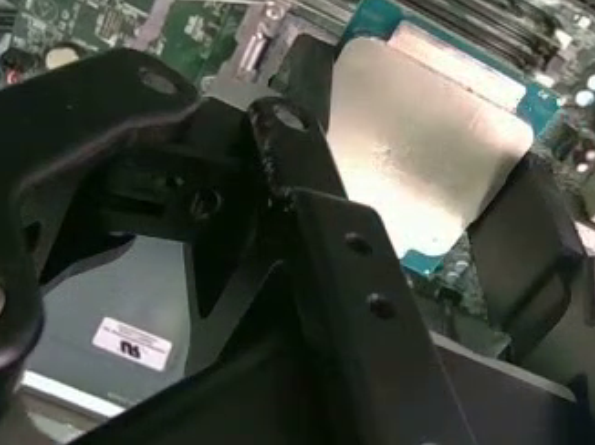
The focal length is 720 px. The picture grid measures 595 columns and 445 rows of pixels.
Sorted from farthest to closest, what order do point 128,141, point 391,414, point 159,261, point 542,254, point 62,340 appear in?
point 159,261, point 62,340, point 542,254, point 128,141, point 391,414

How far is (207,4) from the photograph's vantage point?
337 millimetres

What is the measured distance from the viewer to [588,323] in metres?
0.104

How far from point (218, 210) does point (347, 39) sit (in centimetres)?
4.6

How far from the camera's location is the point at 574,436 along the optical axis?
0.086 m

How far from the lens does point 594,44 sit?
32.0 centimetres

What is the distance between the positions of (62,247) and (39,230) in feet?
0.039

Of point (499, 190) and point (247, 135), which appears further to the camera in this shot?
point (499, 190)

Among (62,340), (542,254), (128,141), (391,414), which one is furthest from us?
(62,340)

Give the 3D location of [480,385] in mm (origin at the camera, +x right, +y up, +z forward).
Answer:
(22, -20, 87)

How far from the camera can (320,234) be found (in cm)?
8.5

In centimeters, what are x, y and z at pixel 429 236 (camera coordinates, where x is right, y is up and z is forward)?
(2.8, -0.3, 15.1)

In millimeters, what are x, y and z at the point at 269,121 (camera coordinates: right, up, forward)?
(-4, 16, 114)

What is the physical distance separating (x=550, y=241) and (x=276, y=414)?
0.072 m

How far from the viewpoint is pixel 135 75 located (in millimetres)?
105

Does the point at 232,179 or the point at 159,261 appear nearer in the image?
the point at 232,179

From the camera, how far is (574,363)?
0.101m

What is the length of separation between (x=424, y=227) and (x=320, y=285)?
0.244 ft

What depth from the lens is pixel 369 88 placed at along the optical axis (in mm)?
137

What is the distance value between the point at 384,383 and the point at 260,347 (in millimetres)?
16

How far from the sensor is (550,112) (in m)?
0.139

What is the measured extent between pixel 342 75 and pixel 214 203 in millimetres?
43

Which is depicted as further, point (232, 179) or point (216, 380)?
point (232, 179)
